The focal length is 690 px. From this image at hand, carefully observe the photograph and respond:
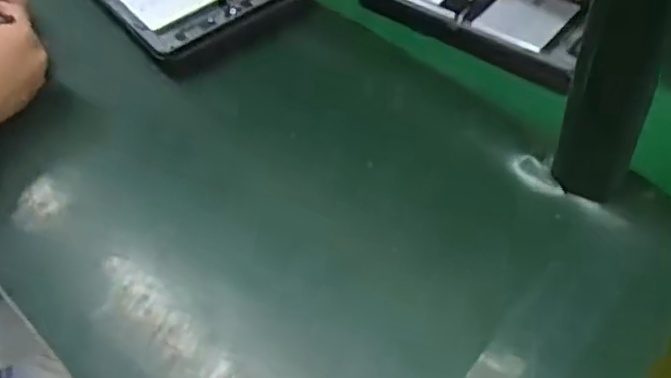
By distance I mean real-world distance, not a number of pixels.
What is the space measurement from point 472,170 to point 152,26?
335mm

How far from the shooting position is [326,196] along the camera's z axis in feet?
1.79

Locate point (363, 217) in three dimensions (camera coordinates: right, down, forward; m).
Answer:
(0.023, 0.022, 0.534)

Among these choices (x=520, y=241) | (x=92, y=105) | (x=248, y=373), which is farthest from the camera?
(x=92, y=105)

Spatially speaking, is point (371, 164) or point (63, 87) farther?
point (63, 87)

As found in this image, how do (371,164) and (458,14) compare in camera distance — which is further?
(458,14)

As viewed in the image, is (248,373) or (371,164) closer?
(248,373)

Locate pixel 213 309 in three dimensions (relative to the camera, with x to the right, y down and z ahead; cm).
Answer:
(-8.2, 8.3, 47.6)

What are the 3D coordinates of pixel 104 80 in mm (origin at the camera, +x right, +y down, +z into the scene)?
(-205, -96, 648)

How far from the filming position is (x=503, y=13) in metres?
0.65

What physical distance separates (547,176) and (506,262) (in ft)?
0.27

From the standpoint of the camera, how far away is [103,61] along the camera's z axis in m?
0.67

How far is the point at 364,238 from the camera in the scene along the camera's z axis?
1.709 ft

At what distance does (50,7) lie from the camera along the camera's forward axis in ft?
2.40

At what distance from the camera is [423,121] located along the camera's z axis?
0.58m

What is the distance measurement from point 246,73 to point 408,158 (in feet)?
0.57

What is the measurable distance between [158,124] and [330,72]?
15.6 centimetres

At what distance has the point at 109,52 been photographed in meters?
0.67

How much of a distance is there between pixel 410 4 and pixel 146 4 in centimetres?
25.7

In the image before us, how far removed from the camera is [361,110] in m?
0.60

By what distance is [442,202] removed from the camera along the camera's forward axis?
536 mm

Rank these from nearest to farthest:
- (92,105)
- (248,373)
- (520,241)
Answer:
(248,373) → (520,241) → (92,105)

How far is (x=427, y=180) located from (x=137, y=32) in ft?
1.03
